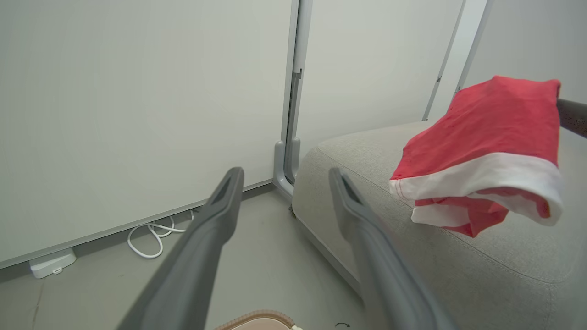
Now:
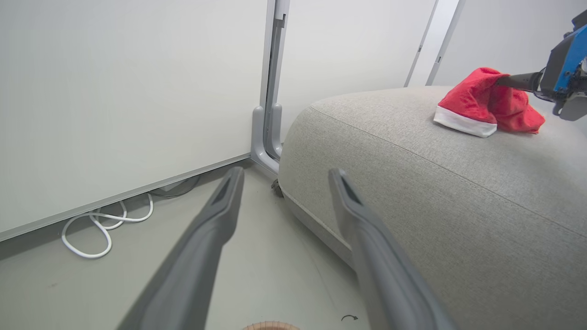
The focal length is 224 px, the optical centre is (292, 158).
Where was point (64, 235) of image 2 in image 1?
[129, 240]
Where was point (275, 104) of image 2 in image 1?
[294, 138]
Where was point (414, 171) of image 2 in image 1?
[385, 206]
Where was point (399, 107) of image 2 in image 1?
[387, 150]
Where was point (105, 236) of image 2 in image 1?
[158, 242]
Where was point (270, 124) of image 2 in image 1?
[290, 154]
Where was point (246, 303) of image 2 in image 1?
[259, 303]
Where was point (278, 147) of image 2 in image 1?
[296, 174]
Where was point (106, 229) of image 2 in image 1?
[159, 236]
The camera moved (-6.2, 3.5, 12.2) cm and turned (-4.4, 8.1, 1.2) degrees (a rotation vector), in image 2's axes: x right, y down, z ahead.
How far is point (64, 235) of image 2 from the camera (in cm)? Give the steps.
Match in image 1: (129, 240)
Lens distortion: too large to triangulate
Depth ≈ 48.6 cm
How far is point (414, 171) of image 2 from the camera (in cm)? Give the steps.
Match in image 1: (385, 206)
Lens distortion: small
With the camera's turn undone = (385, 206) rotated by (4.4, -8.1, -1.2) degrees = (350, 185)
Parallax in x = 350 - 414 = -64 px
Pixels from centre = 350 - 292 = 58 px
Depth = (focal length · move right - pixels from centre · move ahead) / parallax = (224 · (-6.2) - 58 · 12.2) / (-64) = (-1388.8 - 707.6) / (-64) = -2096.4 / (-64) = 32.8 cm
